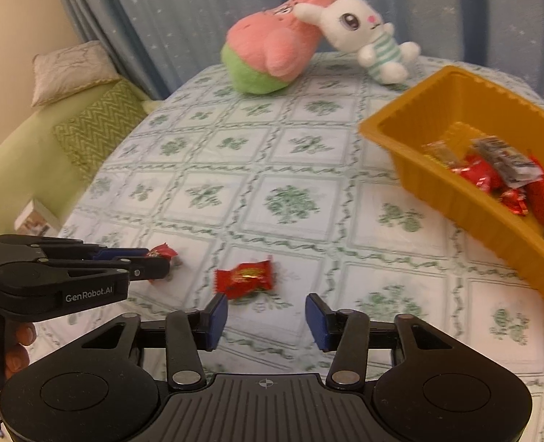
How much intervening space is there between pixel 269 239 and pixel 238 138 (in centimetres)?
16.5

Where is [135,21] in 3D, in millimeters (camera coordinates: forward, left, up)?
(836, 580, 877)

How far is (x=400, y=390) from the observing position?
0.158 feet

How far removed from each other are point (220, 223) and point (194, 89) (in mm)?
399

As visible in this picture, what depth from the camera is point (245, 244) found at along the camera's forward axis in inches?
9.23

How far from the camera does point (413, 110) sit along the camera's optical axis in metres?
0.213

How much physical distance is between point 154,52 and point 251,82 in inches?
36.97

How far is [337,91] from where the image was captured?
0.369m

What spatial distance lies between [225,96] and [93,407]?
48.7cm

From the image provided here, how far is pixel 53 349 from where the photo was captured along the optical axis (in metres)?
0.202

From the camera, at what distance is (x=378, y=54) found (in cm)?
32.2

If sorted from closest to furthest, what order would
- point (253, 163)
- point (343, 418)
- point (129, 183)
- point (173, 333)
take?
1. point (343, 418)
2. point (173, 333)
3. point (253, 163)
4. point (129, 183)

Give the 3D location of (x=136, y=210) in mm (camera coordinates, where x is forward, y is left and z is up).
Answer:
(302, 164, 14)

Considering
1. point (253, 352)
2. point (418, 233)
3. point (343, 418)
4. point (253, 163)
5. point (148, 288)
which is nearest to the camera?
point (343, 418)

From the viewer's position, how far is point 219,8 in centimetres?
64.9

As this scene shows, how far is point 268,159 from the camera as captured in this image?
29.6cm

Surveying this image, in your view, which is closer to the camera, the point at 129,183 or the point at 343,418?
the point at 343,418

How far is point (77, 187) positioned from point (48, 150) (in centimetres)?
23.3

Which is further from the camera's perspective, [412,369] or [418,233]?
[418,233]

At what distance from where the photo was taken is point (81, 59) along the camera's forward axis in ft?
2.818

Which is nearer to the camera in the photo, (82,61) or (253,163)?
(253,163)

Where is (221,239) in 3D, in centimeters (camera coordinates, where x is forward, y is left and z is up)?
(24.4, 4.6, -1.7)

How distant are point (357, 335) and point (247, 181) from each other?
0.228m
